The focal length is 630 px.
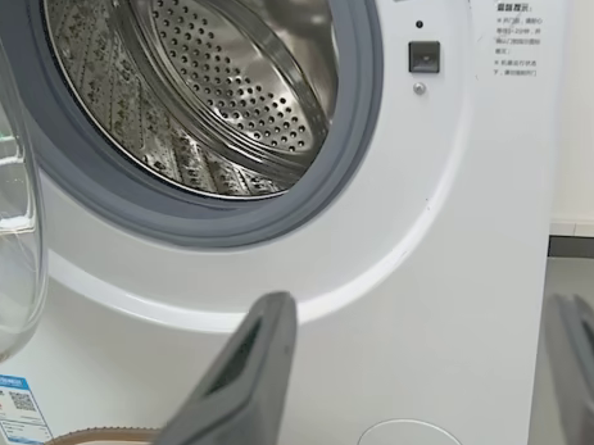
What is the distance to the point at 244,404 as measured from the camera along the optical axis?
0.288ft

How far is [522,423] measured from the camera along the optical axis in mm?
551

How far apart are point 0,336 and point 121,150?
1.056ft

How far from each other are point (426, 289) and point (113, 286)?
1.011ft

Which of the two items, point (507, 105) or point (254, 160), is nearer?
point (507, 105)

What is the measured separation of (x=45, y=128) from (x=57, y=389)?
0.292 m

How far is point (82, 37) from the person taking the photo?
0.822m

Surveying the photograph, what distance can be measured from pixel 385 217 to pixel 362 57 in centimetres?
12.8

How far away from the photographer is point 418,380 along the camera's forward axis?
0.564 metres

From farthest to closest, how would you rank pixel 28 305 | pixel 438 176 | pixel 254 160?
pixel 254 160 > pixel 438 176 > pixel 28 305

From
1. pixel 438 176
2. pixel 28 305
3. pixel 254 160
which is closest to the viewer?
pixel 28 305

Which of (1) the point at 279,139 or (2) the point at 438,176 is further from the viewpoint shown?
(1) the point at 279,139

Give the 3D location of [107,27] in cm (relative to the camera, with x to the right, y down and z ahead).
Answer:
(-23.6, -24.7, 88.0)

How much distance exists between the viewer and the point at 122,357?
66.6 cm

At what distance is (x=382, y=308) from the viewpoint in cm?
53.8

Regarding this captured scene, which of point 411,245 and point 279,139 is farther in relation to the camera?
point 279,139

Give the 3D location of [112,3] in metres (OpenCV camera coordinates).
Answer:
(-0.233, -0.282, 0.893)

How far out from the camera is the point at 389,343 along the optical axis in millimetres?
554

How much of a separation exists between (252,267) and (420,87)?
225mm

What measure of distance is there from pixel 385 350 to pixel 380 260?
0.283 feet

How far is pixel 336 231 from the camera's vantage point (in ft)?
1.775

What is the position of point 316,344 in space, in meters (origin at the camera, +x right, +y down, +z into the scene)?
(0.017, 0.110, 0.577)

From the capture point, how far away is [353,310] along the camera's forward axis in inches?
21.61
